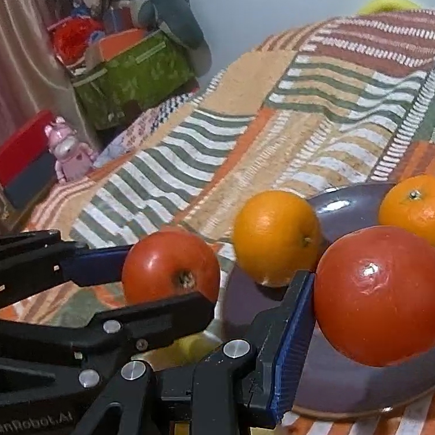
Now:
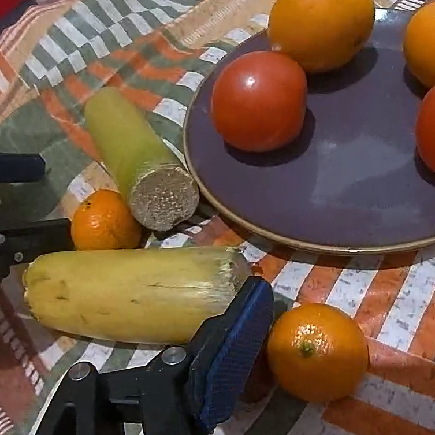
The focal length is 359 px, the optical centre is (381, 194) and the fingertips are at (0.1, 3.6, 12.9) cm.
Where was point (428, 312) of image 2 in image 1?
out of view
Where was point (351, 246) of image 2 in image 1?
[355, 411]
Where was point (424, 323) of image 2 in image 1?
out of view
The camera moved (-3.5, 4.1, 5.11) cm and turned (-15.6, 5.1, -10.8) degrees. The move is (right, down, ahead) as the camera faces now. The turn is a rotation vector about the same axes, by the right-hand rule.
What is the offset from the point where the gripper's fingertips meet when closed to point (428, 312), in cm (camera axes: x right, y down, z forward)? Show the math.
In image 1: out of view, so can't triangulate
Depth: about 13.4 cm
Right of the camera: about 1.9 cm
Down from the camera: about 4.6 cm
From the fingertips = (right, down, depth) - fingertips = (1.9, 4.6, 13.4) - (0.1, 3.6, 12.9) = (1.8, 1.0, 0.5) cm
Between the fingers? maybe
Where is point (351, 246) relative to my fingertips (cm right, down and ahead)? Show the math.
In image 1: (355, 411)
Lens distortion: too large to triangulate
Depth: about 13.1 cm
Right of the camera = (x - centre x) * depth / focal length = (351 - 381) * 13.1 / 359 = -1.1 cm
Down from the camera = (y - centre y) * depth / focal length = (246 - 194) * 13.1 / 359 = 1.9 cm
From the fingertips = (right, down, depth) - fingertips = (-1.1, 1.9, 13.1) - (0.1, 3.6, 12.9) = (-1.2, -1.7, 0.2) cm
Between the fingers? maybe
